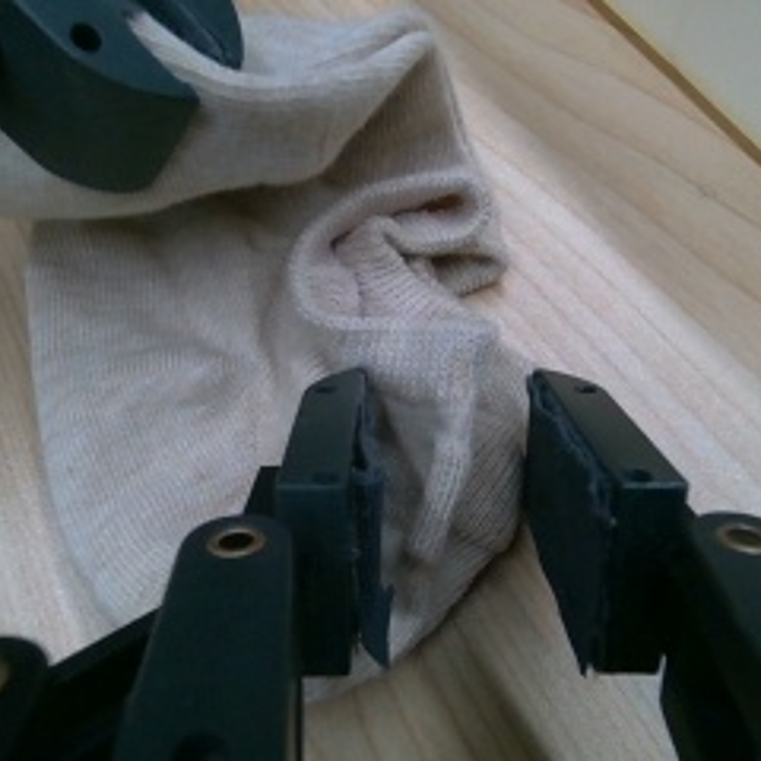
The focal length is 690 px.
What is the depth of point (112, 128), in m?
0.075
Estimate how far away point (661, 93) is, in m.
0.155
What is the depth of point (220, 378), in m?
0.109
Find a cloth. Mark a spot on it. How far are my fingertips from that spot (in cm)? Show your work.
Where the fingertips would meet: pixel (443, 420), depth ≈ 11.2 cm
Cloth: pixel (261, 277), depth ≈ 11.5 cm
Ahead = object depth − fingertip depth = 11.5 − 11.2 = 0.3 cm
Right of the fingertips ≈ -3.0 cm
Down from the fingertips ≈ -2.4 cm
Straight-line distance = √(ahead² + right² + down²) = √(0.3² + (-3.0)² + (-2.4)²) = 3.9 cm
